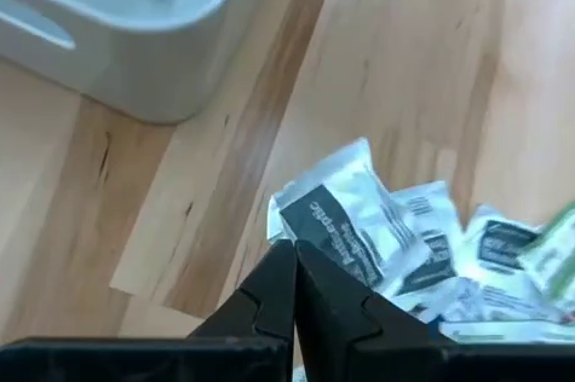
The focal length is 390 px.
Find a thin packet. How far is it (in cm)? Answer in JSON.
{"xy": [425, 289], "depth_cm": 17.0}
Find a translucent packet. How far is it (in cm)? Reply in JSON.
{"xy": [335, 210], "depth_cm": 12.3}
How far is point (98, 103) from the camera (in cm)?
17.2
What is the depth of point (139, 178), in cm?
16.8
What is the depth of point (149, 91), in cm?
13.3
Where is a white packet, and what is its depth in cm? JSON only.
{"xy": [500, 236], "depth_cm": 18.0}
